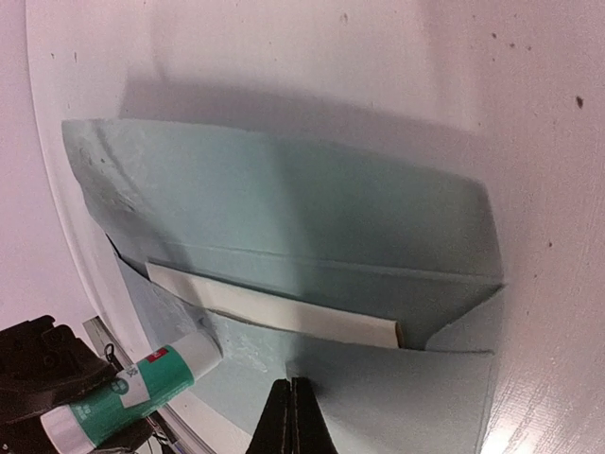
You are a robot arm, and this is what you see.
(1) Depth of the spot at pixel (273, 372) from the viewer?
Solution: 10.4 centimeters
(2) What's the range from the camera to the spot at pixel (164, 376)?
Solution: 10.3 centimeters
(3) Tell me how far it is between the spot at pixel (250, 218) and the spot at pixel (31, 113).
Solution: 55.8 centimeters
(4) What's the distance from my viewpoint to the spot at pixel (77, 206)?
Solution: 27.6 centimeters
(5) Out of the spot at pixel (31, 113) and the spot at pixel (250, 218), which is closer in?
Solution: the spot at pixel (250, 218)
(6) More than 8.4 centimeters between the camera and the spot at pixel (67, 107)? Reply YES or NO.
Solution: YES
